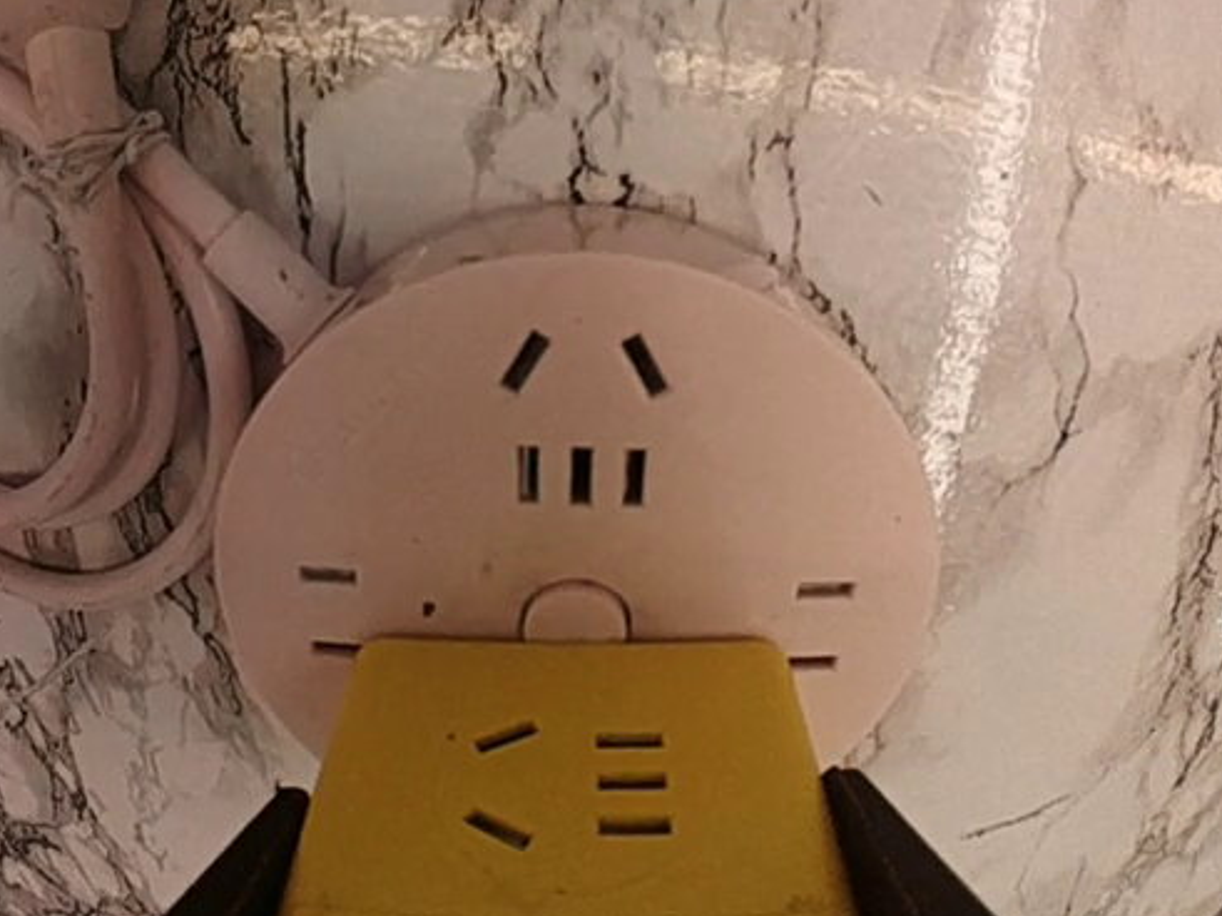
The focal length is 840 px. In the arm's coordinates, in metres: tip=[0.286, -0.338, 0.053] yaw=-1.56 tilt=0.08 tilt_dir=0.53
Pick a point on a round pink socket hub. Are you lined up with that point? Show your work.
Round pink socket hub: at (578, 424)
Spot straight below the gripper: (577, 593)
Gap right in the picture ~ 0.001 m
Gap up in the picture ~ 0.044 m
Picture right, in the arm's axes = (cos(yaw), sin(yaw)) = (cos(-1.56), sin(-1.56)) = (0.011, -1.000)
Picture up, in the arm's axes = (-sin(yaw), cos(yaw)) = (1.000, 0.011)
Move = gap right * picture right + gap up * picture up = 0.001 * (0.011, -1.000) + 0.044 * (1.000, 0.011) = (0.044, -0.001) m
Goal = tip + move = (0.286, -0.338) + (0.044, -0.001) = (0.330, -0.339) m
Distance to move = sqrt(0.044**2 + (-0.001)**2) = 0.044 m
Lined up (within 0.02 m)? 0.044 >= 0.02, so no
